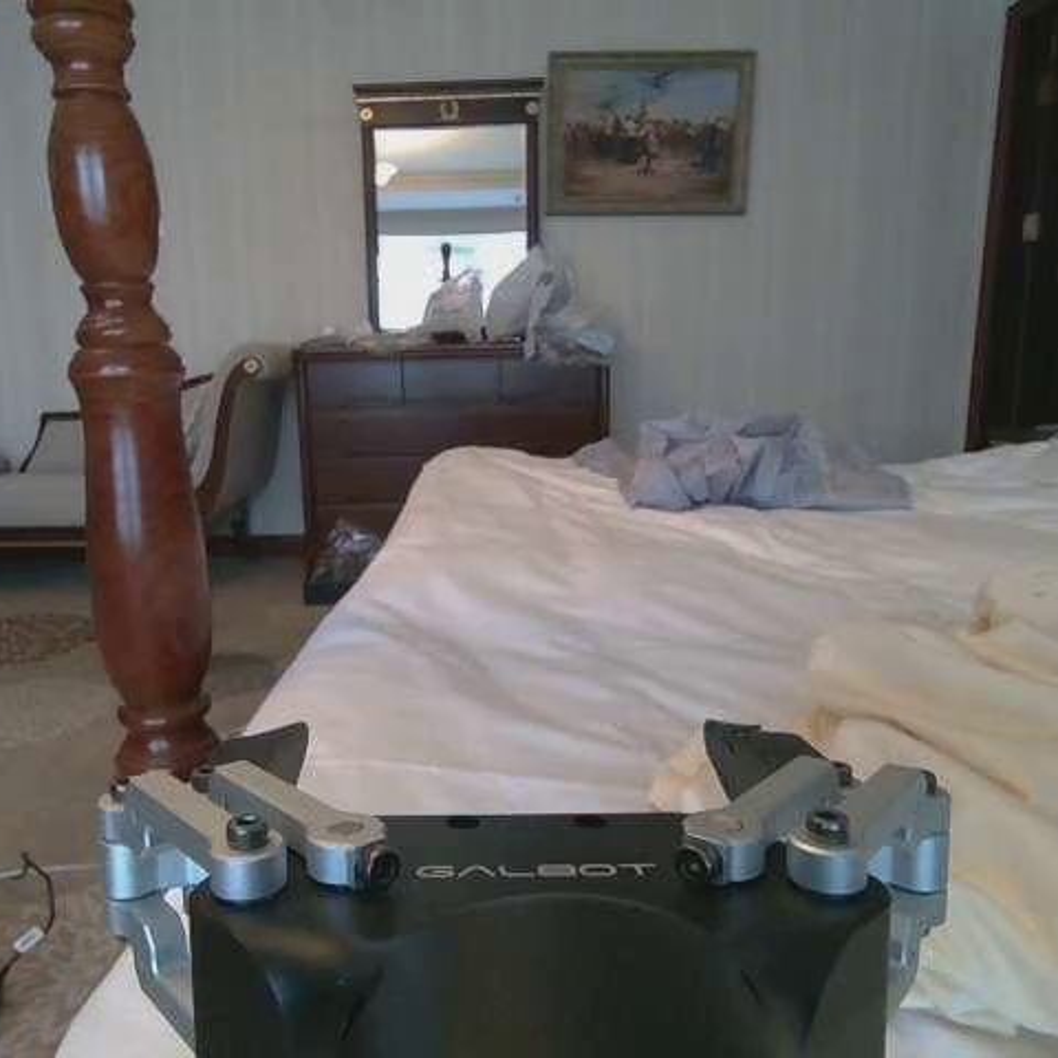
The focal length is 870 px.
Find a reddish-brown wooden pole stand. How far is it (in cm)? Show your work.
Pixel: (146, 560)
Edges: (79, 390), (182, 379)
Apparent size = sqrt((182 - 79)^2 + (390 - 379)^2) = 104 px
Actual size: about 7.9 cm
Depth = focal length * actual size / apparent size = 870 * 7.9 / 104 = 66.1 cm
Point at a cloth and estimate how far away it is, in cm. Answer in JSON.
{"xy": [774, 461], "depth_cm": 119.9}
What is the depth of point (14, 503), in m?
3.097
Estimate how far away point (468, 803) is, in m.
0.392
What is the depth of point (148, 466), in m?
0.693
